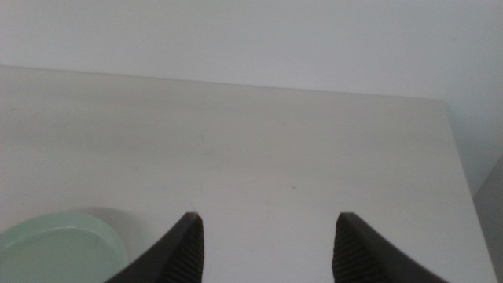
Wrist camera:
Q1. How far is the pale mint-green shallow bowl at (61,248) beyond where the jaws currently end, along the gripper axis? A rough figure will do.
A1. 25 cm

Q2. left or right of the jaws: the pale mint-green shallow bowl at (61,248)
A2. left

